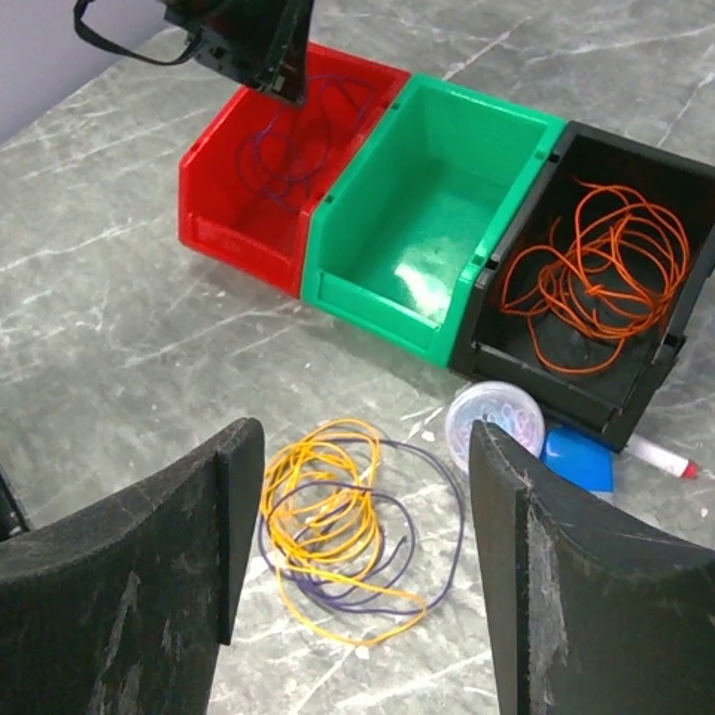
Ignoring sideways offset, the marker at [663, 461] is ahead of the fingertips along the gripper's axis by 127 millimetres.
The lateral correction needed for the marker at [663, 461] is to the right.
